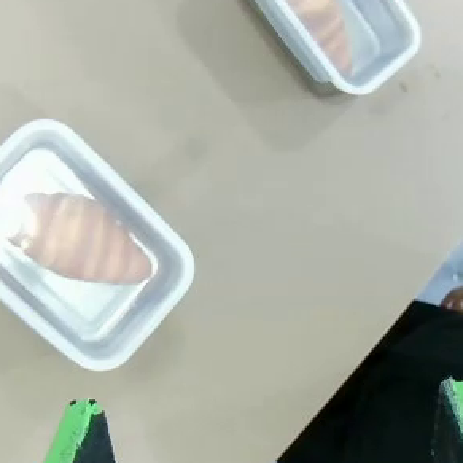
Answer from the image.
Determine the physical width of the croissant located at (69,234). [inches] For the croissant located at (69,234), the width is 2.6 in.
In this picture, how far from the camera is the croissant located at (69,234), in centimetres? From where the picture was taken, the croissant located at (69,234) is about 45.0 cm away.
